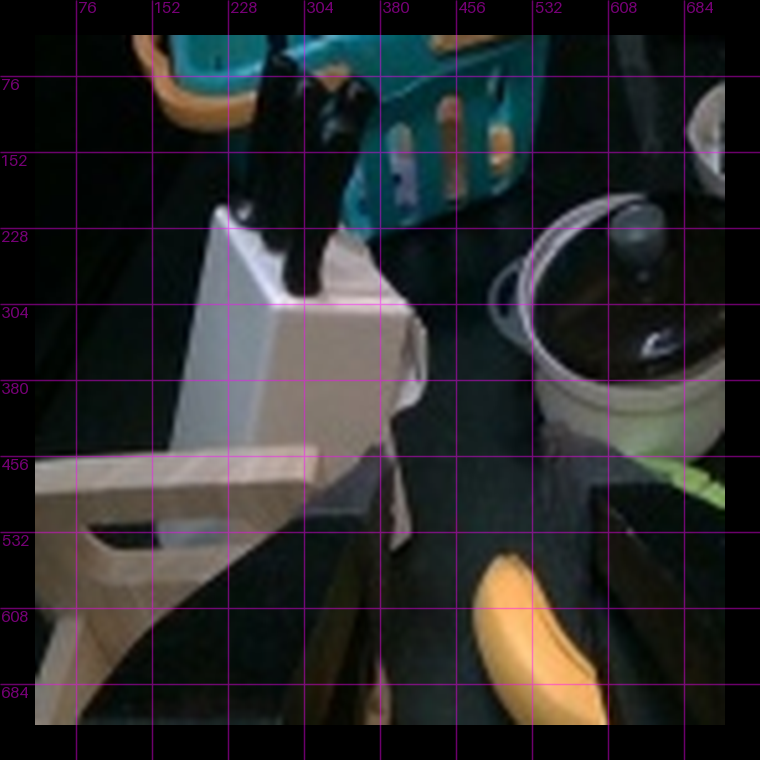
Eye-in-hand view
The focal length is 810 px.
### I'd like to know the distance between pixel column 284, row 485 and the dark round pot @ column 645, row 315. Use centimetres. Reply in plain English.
The estimated distance from the dark round pot @ column 645, row 315 to pixel column 284, row 485 is 16.3 centimeters.

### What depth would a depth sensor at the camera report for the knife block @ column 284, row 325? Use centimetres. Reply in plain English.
The knife block @ column 284, row 325 is at a depth of 29.1 centimeters.

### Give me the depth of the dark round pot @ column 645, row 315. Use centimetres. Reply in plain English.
The distance from the camera to the dark round pot @ column 645, row 315 is 32.7 centimeters.

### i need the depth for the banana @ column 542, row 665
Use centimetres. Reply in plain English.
The banana @ column 542, row 665 sits 29.4 centimeters from the camera.

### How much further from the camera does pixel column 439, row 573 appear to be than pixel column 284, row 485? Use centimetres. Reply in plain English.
Relative to pixel column 284, row 485, pixel column 439, row 573 is further back by 10.3 centimeters.

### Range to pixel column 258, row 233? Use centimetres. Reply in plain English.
Pixel column 258, row 233 appears at a camera distance of 32.3 centimeters.

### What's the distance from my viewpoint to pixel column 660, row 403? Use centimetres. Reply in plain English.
Along the camera's viewing axis, pixel column 660, row 403 is 32.4 centimeters out.

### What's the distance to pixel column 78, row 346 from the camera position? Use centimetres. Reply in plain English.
The camera sees pixel column 78, row 346 at a depth of 49.2 centimeters.

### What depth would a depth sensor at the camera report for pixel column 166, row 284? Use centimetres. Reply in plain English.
In camera coordinates, pixel column 166, row 284 has a depth of 50.9 centimeters.

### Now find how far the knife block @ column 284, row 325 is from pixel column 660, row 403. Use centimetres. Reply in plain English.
The distance from pixel column 660, row 403 to the knife block @ column 284, row 325 is 15.4 centimeters.

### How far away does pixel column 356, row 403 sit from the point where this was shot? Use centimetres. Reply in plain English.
From where the picture was taken, pixel column 356, row 403 is about 31.6 centimeters away.

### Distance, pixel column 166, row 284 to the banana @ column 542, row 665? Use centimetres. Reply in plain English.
The distance of pixel column 166, row 284 from the banana @ column 542, row 665 is about 31.2 centimeters.

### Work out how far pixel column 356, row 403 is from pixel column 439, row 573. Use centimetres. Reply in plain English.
The 3D distance between pixel column 356, row 403 and pixel column 439, row 573 comes to 7.9 centimeters.

